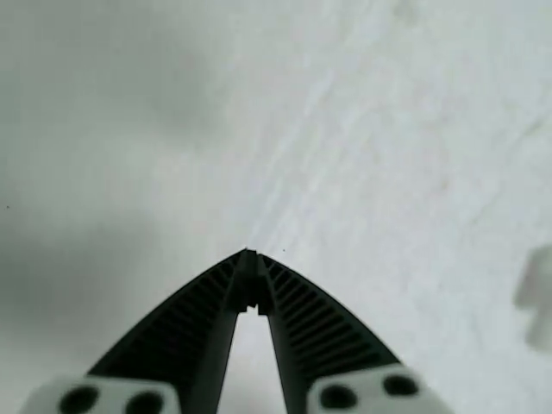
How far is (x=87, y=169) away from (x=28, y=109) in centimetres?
3.3

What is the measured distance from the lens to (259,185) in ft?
0.563

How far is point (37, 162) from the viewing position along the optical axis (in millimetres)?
169

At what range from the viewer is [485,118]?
0.536ft

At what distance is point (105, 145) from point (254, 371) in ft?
0.424

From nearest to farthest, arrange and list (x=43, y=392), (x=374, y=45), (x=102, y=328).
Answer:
(x=43, y=392), (x=374, y=45), (x=102, y=328)

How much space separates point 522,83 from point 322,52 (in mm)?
83

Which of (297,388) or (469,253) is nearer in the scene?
(297,388)

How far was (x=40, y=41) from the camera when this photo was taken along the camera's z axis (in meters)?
0.156

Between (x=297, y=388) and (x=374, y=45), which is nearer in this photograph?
(x=297, y=388)

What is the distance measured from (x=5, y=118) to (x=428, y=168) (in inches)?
7.12

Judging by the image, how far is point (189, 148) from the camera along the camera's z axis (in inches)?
6.59

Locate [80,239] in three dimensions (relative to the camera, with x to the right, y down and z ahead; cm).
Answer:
(-8.9, 1.4, 17.8)

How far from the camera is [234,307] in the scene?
4.43 inches

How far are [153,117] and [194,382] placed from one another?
0.117 metres

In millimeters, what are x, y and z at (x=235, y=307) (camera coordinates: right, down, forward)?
(-12, 29, 115)

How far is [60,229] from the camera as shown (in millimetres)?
177

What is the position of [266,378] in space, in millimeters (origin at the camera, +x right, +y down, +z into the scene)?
(-5, 87, 199)

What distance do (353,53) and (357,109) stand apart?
0.072ft

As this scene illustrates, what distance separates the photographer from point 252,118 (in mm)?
164

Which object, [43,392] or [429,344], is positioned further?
[429,344]

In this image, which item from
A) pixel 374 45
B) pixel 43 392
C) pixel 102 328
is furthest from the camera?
pixel 102 328

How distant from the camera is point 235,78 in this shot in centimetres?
15.9
